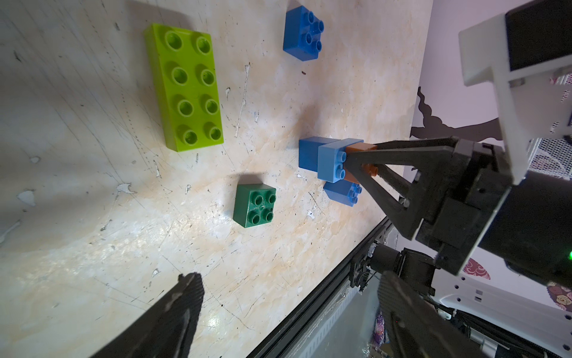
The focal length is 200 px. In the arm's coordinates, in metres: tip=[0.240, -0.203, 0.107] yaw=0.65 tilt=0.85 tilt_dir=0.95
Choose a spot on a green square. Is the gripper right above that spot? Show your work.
Green square: pixel (255, 199)
Spot straight below the gripper: (198, 218)
Gap right in the picture ≈ 0.039 m
Gap up in the picture ≈ 0.010 m
Picture right, in the arm's axes = (cos(yaw), sin(yaw)) = (cos(0.65), sin(0.65)) = (0.796, 0.605)
Picture up, in the arm's axes = (-sin(yaw), cos(yaw)) = (-0.605, 0.796)
Move = gap right * picture right + gap up * picture up = 0.039 * (0.796, 0.605) + 0.010 * (-0.605, 0.796) = (0.025, 0.032) m
Target = tip + move = (0.240, -0.203) + (0.025, 0.032) = (0.265, -0.171) m
Distance to move = sqrt(0.025^2 + 0.032^2) = 0.041 m
Lined up (within 0.02 m)? 0.041 >= 0.02, so no
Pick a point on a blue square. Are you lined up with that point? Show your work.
Blue square: pixel (304, 26)
Spot straight below the gripper: (198, 218)
Gap right in the picture ≈ 0.101 m
Gap up in the picture ≈ 0.146 m
Picture right, in the arm's axes = (cos(yaw), sin(yaw)) = (cos(0.65), sin(0.65)) = (0.796, 0.605)
Picture up, in the arm's axes = (-sin(yaw), cos(yaw)) = (-0.605, 0.796)
Move = gap right * picture right + gap up * picture up = 0.101 * (0.796, 0.605) + 0.146 * (-0.605, 0.796) = (-0.008, 0.177) m
Target = tip + move = (0.240, -0.203) + (-0.008, 0.177) = (0.232, -0.026) m
Distance to move = sqrt((-0.008)^2 + 0.177^2) = 0.177 m
Lined up (within 0.02 m)? 0.177 >= 0.02, so no
